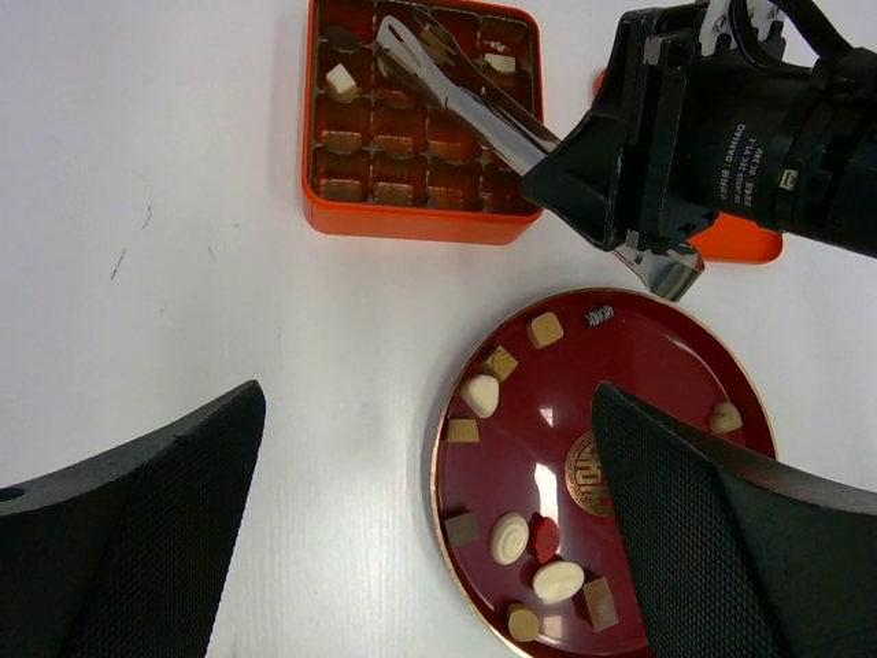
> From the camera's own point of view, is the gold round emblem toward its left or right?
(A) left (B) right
B
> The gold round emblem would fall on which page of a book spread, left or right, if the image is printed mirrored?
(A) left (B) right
A
